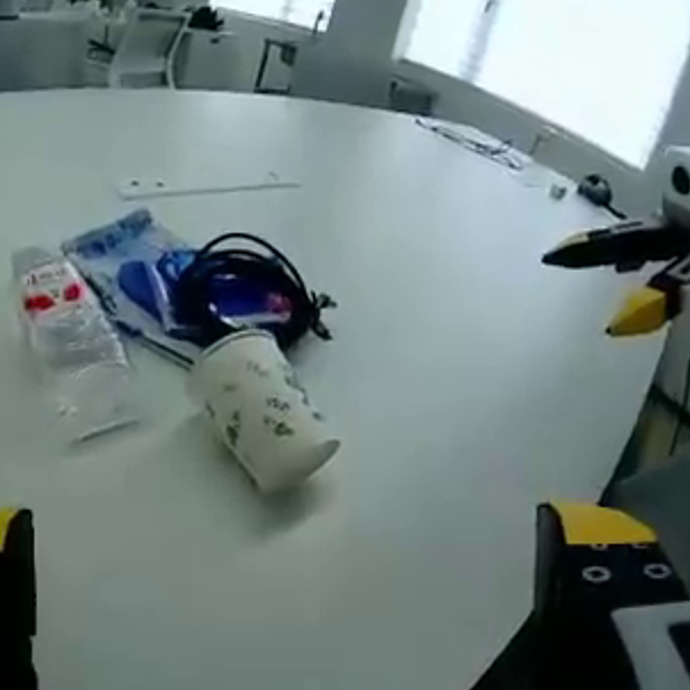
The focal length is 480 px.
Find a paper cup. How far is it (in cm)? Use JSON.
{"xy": [243, 380], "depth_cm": 26.9}
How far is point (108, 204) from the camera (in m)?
0.53
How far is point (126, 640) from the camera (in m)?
0.18
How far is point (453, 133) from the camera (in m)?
1.67
